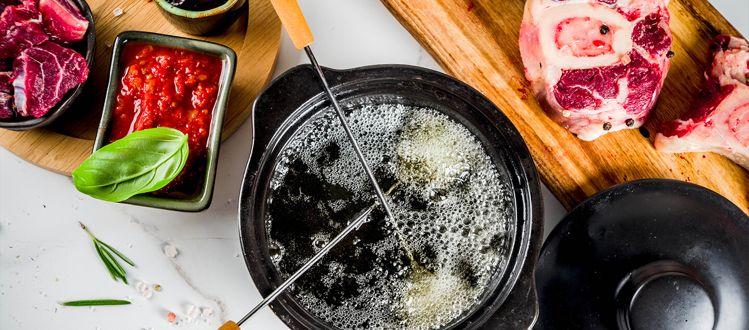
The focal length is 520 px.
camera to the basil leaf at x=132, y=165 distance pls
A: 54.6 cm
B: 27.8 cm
B
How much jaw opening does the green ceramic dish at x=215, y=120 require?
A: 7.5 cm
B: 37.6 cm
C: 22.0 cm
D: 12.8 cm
A
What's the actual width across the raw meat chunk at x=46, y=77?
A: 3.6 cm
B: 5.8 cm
A
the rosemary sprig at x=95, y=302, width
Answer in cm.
0.4 cm
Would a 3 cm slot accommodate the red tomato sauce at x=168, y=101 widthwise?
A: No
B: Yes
A
